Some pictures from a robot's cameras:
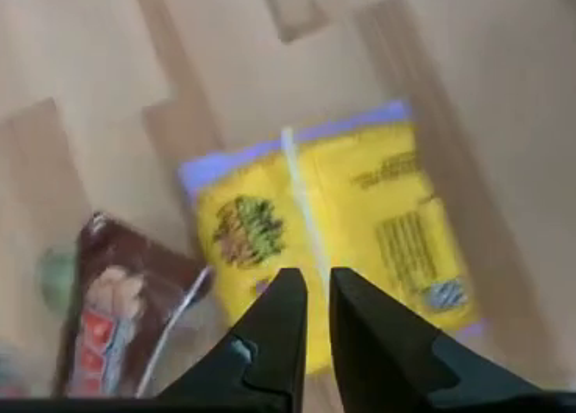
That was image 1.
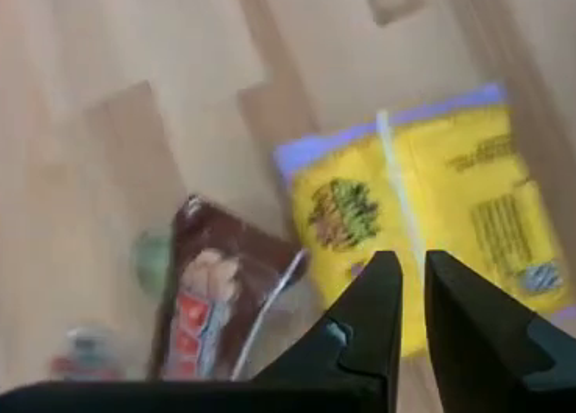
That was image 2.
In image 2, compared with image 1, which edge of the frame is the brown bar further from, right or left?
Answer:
left
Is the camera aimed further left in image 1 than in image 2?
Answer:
no
